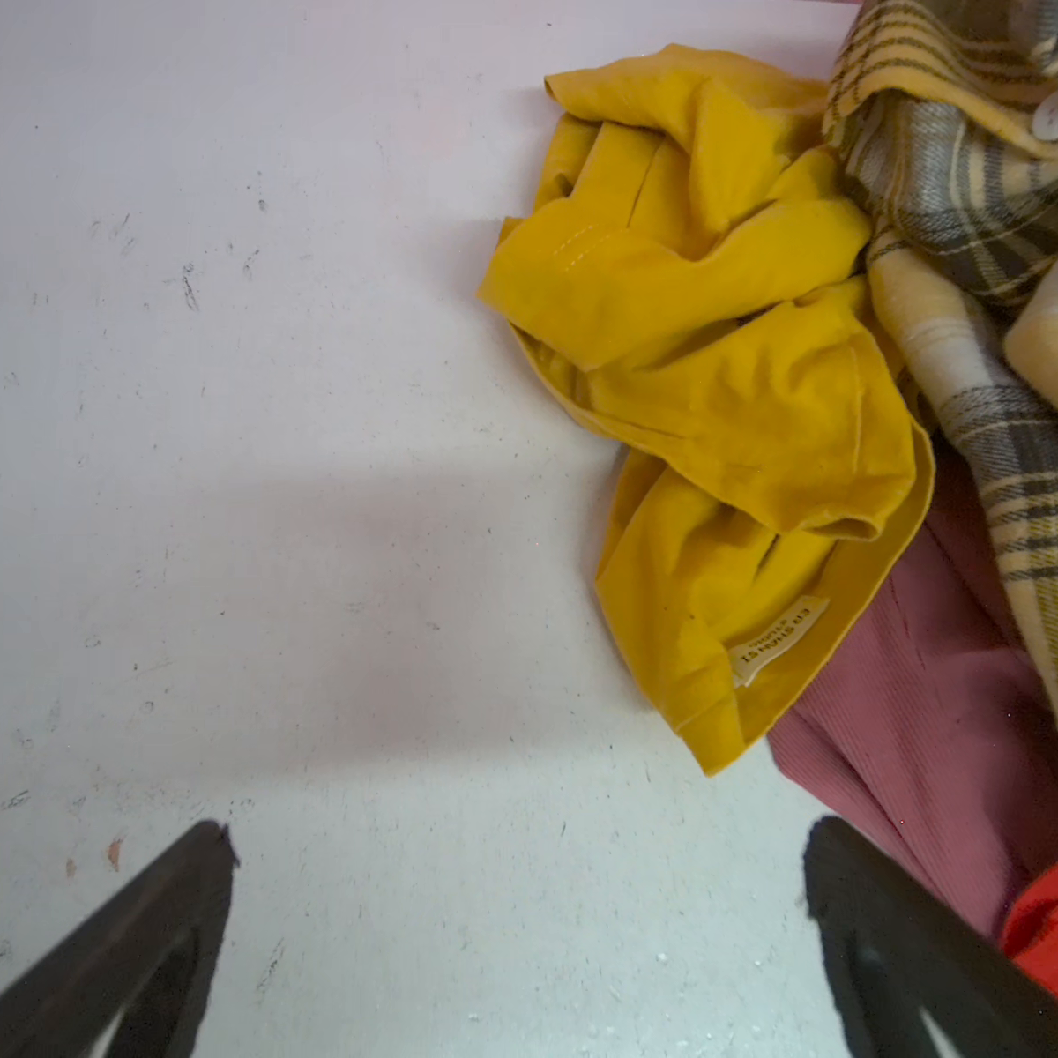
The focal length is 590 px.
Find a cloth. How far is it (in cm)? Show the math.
Position in the image: (696, 339)
Edges: (609, 65), (812, 675)
Apparent size = √((812 - 609)² + (675 - 65)²) = 643 px
Real size ≈ 23.5 cm
Distance = focal length × real size / apparent size = 590 × 23.5 / 643 = 21.6 cm
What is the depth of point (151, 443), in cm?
22.6
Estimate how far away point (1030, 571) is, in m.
0.161
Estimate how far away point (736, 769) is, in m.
0.210
